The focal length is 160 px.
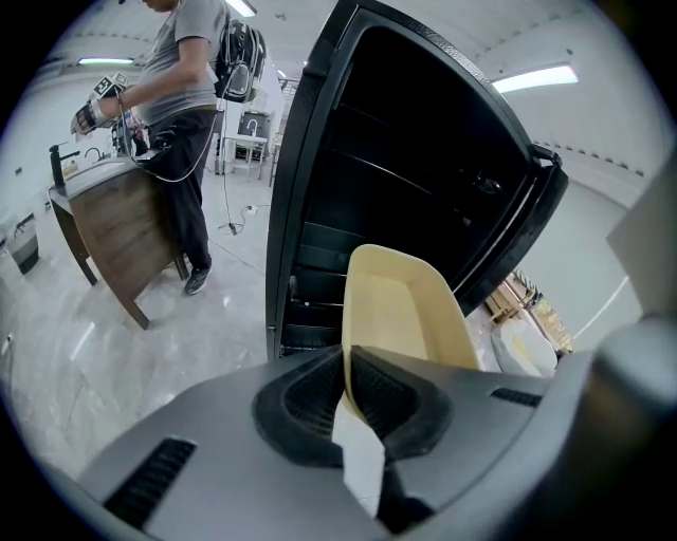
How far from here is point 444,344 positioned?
0.476 feet

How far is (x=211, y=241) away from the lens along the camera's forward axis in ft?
3.853

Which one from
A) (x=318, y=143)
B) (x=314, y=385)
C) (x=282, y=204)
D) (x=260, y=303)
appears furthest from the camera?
(x=260, y=303)

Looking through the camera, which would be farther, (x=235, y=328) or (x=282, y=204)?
(x=235, y=328)

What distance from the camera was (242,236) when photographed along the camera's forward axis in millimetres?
1377

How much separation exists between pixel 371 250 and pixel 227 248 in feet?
4.678

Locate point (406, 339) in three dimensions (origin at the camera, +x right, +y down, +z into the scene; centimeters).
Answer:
(7.0, 7.4, 15.3)

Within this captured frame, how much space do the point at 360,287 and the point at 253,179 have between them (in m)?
3.484

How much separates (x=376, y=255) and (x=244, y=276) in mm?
1147

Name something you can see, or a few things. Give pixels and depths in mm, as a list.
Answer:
- container [408,313]: 174 mm

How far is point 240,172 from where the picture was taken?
2706 millimetres

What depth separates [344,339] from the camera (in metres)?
0.109

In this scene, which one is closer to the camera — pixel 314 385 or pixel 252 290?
pixel 314 385

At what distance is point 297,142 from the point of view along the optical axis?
123mm

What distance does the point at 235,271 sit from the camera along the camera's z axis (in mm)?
1058

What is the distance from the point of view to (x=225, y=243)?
1224 millimetres

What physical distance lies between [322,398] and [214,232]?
1.727 metres

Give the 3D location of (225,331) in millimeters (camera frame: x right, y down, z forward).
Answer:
(-631, 340, 739)
